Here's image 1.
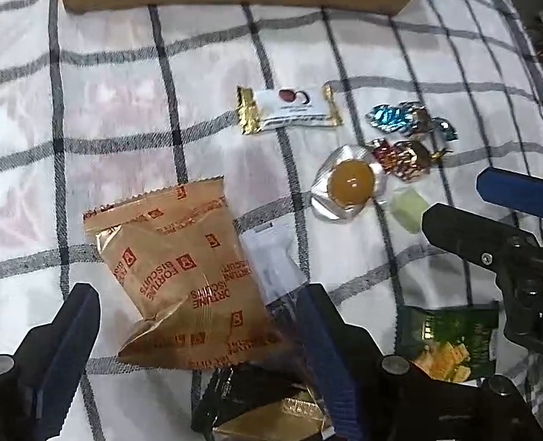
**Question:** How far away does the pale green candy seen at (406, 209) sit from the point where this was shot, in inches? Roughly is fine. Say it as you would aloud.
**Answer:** Eight inches.

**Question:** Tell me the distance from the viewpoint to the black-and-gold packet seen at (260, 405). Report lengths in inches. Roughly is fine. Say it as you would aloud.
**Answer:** Six inches.

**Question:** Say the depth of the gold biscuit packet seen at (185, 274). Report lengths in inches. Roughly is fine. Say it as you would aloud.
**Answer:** Six inches.

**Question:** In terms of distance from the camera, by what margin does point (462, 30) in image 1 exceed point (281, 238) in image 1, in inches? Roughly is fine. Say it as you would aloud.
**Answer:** Four inches.

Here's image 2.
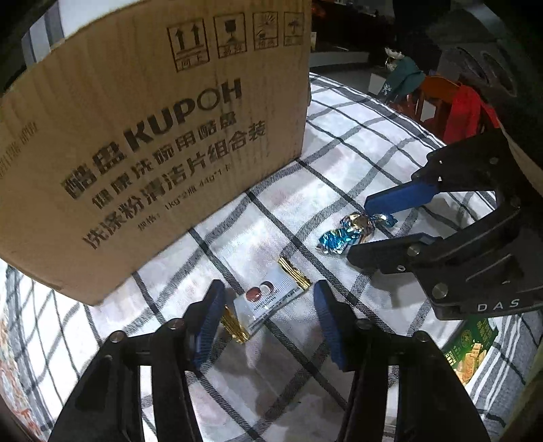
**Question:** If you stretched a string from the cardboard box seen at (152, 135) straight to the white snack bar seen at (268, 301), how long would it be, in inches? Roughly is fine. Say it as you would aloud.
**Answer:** Four inches.

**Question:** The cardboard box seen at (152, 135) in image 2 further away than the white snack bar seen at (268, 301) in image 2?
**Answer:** No.

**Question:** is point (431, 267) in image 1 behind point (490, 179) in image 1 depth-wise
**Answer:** Yes.

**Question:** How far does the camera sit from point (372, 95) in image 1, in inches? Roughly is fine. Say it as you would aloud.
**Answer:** Nine inches.

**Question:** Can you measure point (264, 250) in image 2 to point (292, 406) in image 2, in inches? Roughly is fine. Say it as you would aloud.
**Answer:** Four inches.

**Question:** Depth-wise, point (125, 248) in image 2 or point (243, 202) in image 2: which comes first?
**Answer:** Point (125, 248) in image 2.

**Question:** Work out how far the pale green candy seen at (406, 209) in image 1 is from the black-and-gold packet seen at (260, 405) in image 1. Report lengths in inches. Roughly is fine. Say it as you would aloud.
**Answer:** Five inches.

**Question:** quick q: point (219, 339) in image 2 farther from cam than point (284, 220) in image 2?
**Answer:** No.

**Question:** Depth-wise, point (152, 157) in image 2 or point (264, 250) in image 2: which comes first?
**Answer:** Point (152, 157) in image 2.

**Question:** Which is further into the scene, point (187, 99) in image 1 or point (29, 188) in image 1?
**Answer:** Point (187, 99) in image 1.

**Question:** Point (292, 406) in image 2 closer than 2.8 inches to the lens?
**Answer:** No.

